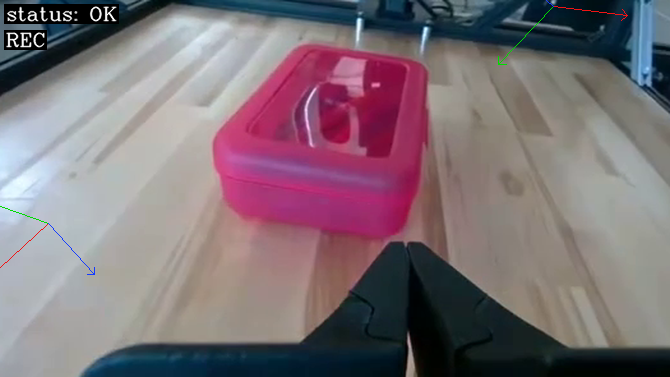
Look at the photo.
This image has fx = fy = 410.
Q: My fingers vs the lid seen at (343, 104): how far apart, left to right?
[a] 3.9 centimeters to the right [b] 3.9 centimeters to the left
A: [b]
